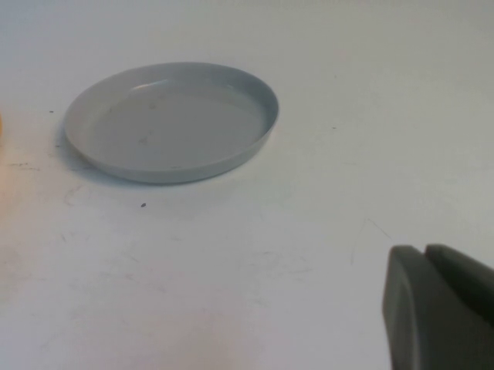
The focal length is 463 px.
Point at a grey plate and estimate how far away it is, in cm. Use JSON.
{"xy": [170, 119], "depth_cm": 42.7}
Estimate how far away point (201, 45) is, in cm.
55.6
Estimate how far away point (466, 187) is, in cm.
35.8
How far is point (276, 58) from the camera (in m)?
0.529
